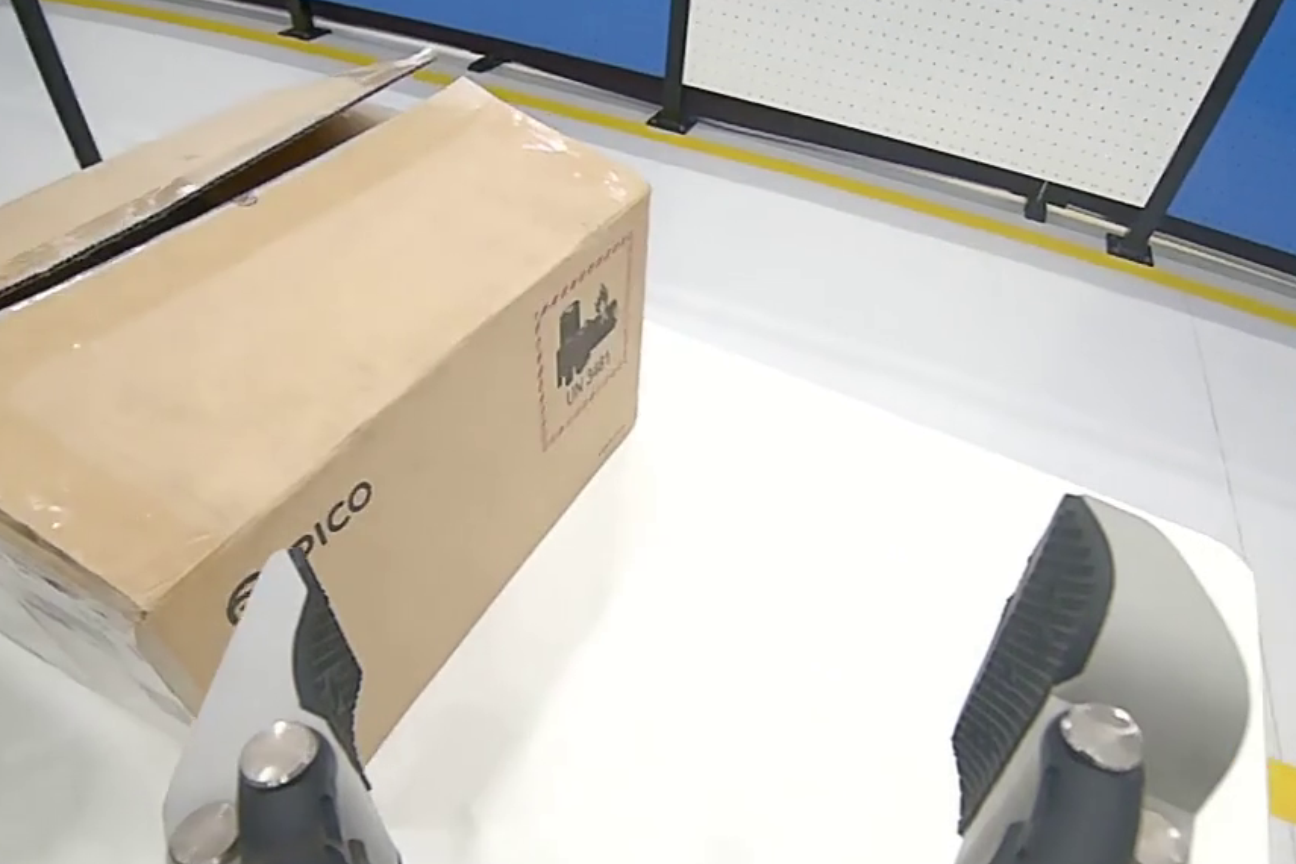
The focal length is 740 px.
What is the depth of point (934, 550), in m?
0.46
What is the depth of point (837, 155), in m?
2.28
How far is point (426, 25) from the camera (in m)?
2.41
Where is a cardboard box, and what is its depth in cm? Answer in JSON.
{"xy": [335, 326], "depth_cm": 27.6}
